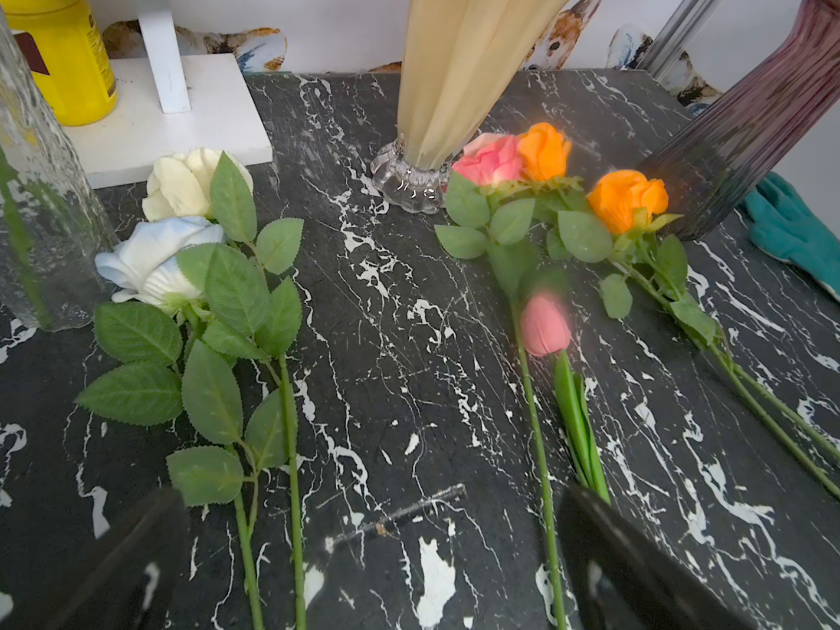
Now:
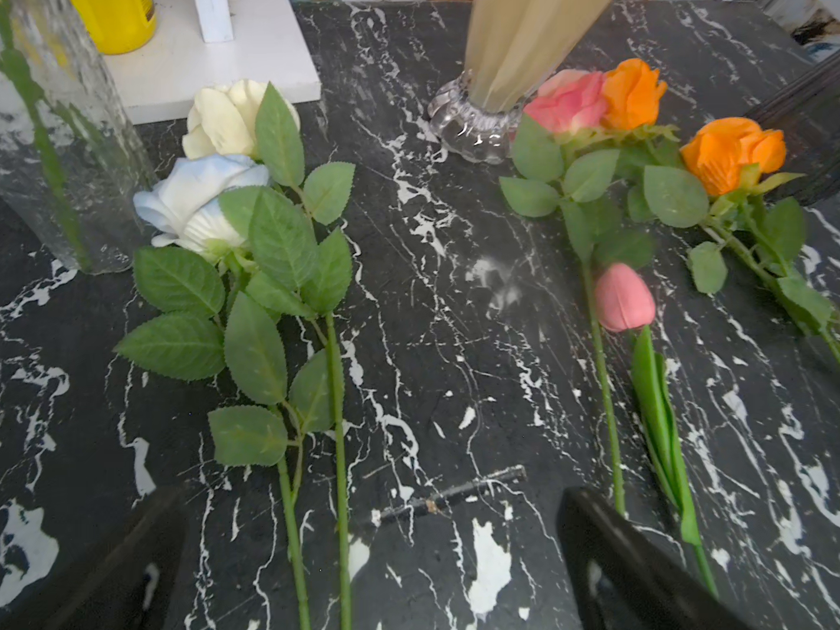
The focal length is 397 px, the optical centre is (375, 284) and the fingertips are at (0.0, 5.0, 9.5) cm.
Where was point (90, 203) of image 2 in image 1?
[53, 266]
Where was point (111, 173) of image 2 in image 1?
[75, 238]
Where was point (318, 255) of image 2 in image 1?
[270, 302]
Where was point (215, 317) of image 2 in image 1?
[173, 364]
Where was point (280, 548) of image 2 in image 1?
[237, 582]
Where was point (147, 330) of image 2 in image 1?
[107, 380]
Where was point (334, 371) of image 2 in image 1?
[288, 409]
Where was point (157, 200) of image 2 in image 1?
[118, 260]
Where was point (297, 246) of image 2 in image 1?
[250, 295]
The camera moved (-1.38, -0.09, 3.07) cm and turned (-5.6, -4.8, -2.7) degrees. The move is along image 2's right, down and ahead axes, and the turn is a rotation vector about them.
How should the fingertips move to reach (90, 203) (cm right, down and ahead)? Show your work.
In image 1: (53, 266)
Lens distortion: small
With the camera's turn undone = (53, 266) rotated by (5.6, 4.8, 2.7) degrees = (104, 215)
Shift in x = 104 - 90 = 14 px
Pixels from centre = 104 - 375 = -271 px
Depth = (focal length * move right - pixels from centre * move ahead) / shift = (397 * (-1.38) - (-271) * 3.07) / 14 = (-547.86 - (-831.97)) / 14 = 284.11 / 14 = 20.3 cm
Right of the camera: about -14.6 cm
Down from the camera: about -3.9 cm
Offset = (right, down, depth) - fingertips = (-14.6, -3.9, 20.3) - (0.0, 5.0, 9.5) = (-14.6, -8.9, 10.8) cm
Between the fingers? no
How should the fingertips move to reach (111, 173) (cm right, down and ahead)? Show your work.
In image 1: (75, 238)
Lens distortion: small, but non-square pixels can throw off triangulation
Depth: about 21.0 cm
Right of the camera: about -14.0 cm
Down from the camera: about -5.5 cm
Offset = (right, down, depth) - fingertips = (-14.0, -5.5, 21.0) - (0.0, 5.0, 9.5) = (-14.0, -10.5, 11.5) cm
Between the fingers? no
